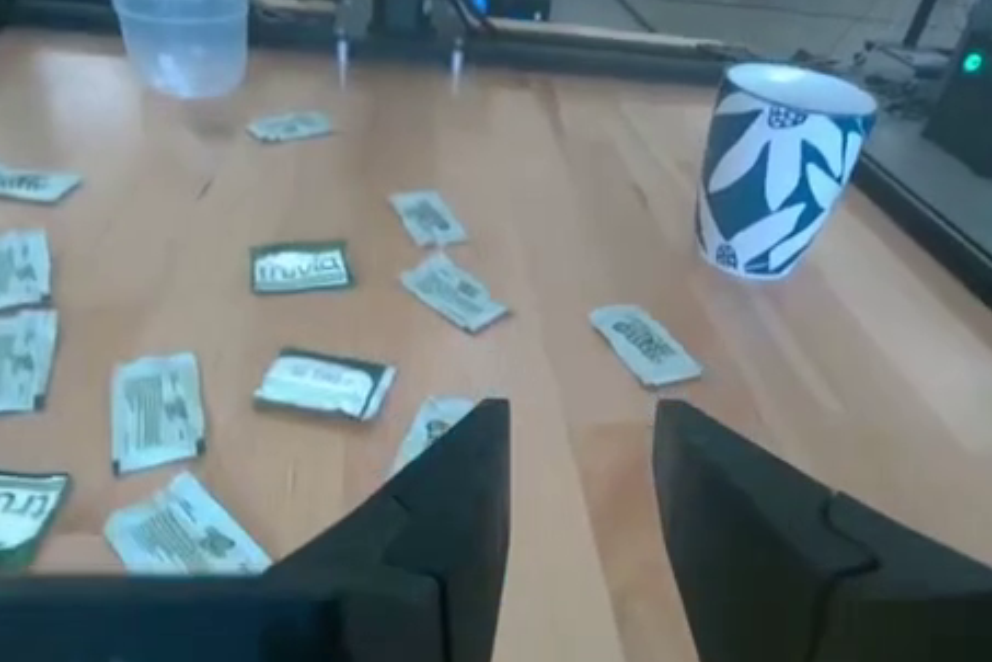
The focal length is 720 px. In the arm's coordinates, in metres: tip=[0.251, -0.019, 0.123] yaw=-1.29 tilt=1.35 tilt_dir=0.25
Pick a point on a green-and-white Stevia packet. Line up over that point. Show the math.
Green-and-white Stevia packet: pixel (316, 382)
Where the gripper would land: below the image
Error right in the image ~ -0.077 m
Error up in the image ~ 0.163 m
Image right, in the arm's axes = (cos(yaw), sin(yaw)) = (cos(-1.29), sin(-1.29)) = (0.277, -0.961)
Image up, in the arm's axes = (-sin(yaw), cos(yaw)) = (0.961, 0.277)
Move = error right * image right + error up * image up = -0.077 * (0.277, -0.961) + 0.163 * (0.961, 0.277) = (0.135, 0.119) m
Target = tip + move = (0.251, -0.019) + (0.135, 0.119) = (0.386, 0.100) m
Length of the move = sqrt(0.135**2 + 0.119**2) = 0.180 m
Already lined up (within 0.02 m)? 0.180 >= 0.02, so no
